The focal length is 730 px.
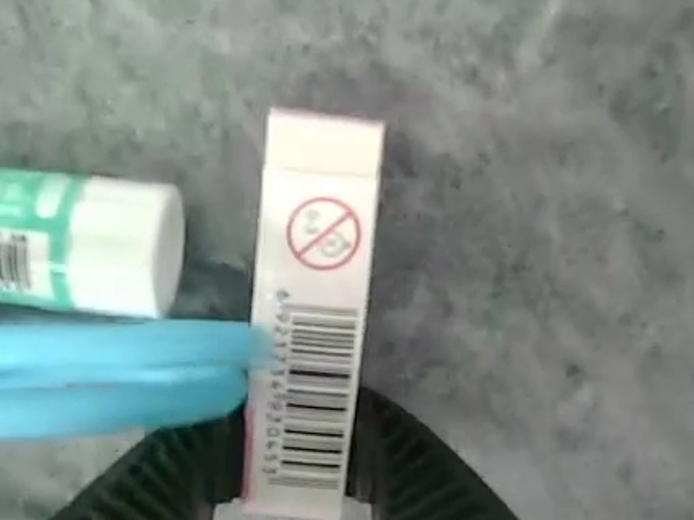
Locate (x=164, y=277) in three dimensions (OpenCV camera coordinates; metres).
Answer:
(-0.026, 0.003, 0.105)

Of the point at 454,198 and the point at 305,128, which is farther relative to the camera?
the point at 454,198

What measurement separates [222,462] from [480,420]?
0.145 feet

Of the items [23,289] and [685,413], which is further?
[685,413]

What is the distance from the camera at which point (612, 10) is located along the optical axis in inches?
4.34

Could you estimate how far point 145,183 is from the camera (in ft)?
0.345

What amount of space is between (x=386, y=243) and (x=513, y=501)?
5.1cm

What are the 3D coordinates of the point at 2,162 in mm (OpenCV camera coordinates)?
(-54, -15, 116)

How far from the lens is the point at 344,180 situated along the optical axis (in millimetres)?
97

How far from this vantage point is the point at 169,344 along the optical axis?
103 millimetres

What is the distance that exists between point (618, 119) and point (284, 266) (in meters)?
0.056

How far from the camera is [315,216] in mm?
98

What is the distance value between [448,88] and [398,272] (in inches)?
1.17

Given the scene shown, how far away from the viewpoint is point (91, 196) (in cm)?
10.1

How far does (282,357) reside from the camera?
4.14 inches

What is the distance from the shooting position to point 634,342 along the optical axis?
120mm

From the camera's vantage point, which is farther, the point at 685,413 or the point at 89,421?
the point at 685,413

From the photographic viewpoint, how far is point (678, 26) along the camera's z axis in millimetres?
111

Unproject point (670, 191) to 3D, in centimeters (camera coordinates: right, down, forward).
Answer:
(5.0, -1.1, 11.5)

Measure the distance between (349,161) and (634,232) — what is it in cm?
5.0
